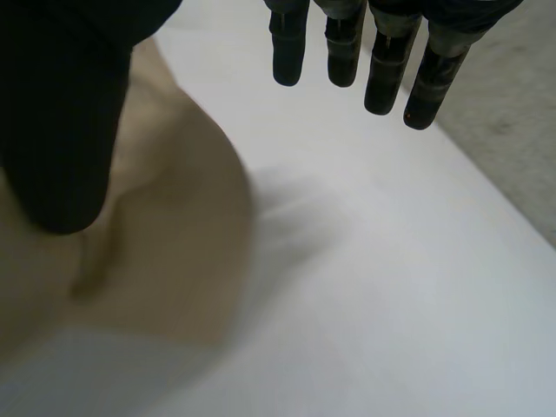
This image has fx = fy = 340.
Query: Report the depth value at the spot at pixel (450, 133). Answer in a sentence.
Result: From the viewpoint of this photo, the spot at pixel (450, 133) is 63.7 centimetres away.
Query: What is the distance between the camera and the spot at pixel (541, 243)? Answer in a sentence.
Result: The scene depth at the spot at pixel (541, 243) is 56.1 centimetres.
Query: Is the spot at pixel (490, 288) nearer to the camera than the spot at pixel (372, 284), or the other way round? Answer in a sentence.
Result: When the spot at pixel (372, 284) and the spot at pixel (490, 288) are compared by distance to the camera, the closer is the spot at pixel (372, 284).
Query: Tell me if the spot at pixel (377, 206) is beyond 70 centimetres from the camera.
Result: no
